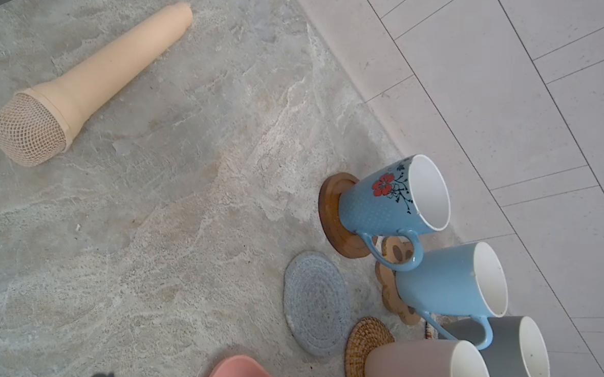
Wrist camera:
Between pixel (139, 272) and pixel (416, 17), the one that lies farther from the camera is pixel (416, 17).
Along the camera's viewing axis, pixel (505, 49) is 55.0 cm out.
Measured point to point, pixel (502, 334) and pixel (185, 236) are 42.8 cm apart.
